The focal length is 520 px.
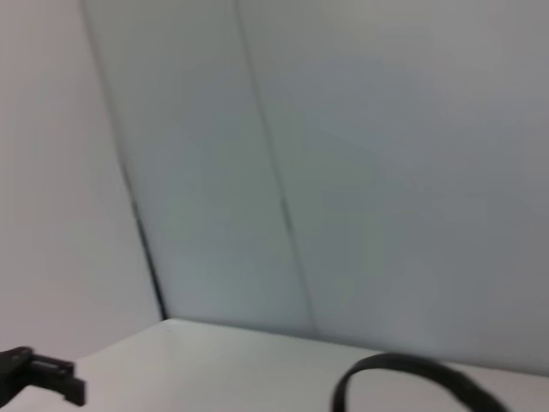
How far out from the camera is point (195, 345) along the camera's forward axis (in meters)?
0.819

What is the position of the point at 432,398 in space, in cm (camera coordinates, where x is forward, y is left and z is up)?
(50.9, -14.8, -18.6)

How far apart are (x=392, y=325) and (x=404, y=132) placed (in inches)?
9.30

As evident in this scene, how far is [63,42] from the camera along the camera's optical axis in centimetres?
90.4

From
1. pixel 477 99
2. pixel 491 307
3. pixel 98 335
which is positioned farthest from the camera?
pixel 98 335

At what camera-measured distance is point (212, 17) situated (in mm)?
706

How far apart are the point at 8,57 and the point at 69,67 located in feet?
0.326

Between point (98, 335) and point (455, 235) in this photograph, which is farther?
point (98, 335)

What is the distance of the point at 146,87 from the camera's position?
33.69 inches

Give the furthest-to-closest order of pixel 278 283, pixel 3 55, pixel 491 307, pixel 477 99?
1. pixel 3 55
2. pixel 278 283
3. pixel 491 307
4. pixel 477 99

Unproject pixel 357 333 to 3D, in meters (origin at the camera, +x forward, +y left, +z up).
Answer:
(0.672, -0.099, -0.163)

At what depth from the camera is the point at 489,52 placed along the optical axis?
1.509 feet

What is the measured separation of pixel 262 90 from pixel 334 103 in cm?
11.9

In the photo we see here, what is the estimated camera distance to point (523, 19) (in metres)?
0.433

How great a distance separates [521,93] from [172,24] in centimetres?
51.3

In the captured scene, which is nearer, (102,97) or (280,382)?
(280,382)

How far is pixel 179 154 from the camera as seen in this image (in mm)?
841

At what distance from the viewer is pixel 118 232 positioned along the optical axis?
0.954 m

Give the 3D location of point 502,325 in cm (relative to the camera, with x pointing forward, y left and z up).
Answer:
(52.4, -22.2, -11.9)

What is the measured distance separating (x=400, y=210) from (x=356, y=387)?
198 millimetres

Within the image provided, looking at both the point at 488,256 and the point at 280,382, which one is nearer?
the point at 488,256

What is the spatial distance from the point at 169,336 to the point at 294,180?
401 mm

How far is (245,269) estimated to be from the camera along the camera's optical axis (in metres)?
0.804
